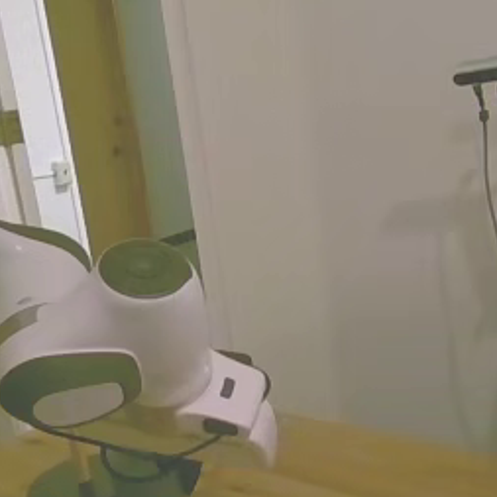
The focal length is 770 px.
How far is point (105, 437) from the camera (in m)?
0.76
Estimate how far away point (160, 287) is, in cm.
57.6
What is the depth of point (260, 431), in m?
0.70
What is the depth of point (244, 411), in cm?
67.8
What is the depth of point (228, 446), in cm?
72.5
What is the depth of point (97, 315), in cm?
57.7
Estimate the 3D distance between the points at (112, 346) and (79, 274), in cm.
9.6
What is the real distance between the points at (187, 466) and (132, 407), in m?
0.14
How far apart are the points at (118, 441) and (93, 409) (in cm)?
16.7
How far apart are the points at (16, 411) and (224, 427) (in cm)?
17.9
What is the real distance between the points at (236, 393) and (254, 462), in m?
0.09
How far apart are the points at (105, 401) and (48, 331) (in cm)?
7.1
